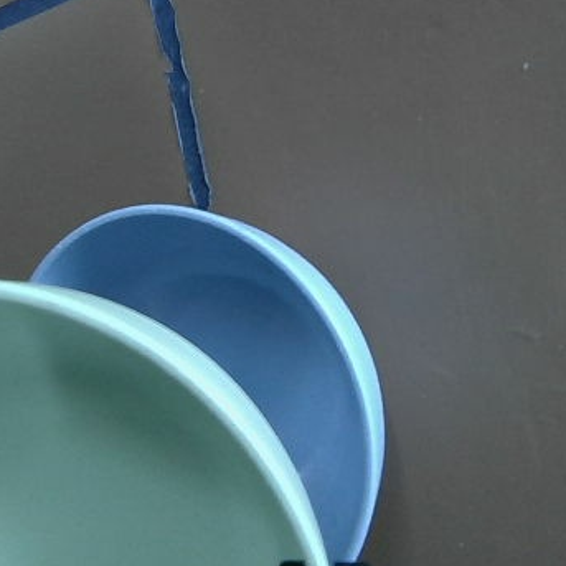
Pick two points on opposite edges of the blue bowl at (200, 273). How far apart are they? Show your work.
True size ≈ 12.5 cm
Edges: (107, 212), (380, 466)
Apparent size = √((380 − 107)² + (466 − 212)²) = 373 px
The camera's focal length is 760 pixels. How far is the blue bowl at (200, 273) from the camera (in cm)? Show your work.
Depth = focal length × true size ÷ apparent size = 760 × 12.5 ÷ 373 = 25.5 cm
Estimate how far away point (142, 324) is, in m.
0.20
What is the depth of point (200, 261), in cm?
27.7
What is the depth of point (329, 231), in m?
0.27
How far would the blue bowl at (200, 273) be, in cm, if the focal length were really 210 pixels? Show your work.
Depth = focal length × true size ÷ apparent size = 210 × 12.5 ÷ 373 = 7.0 cm
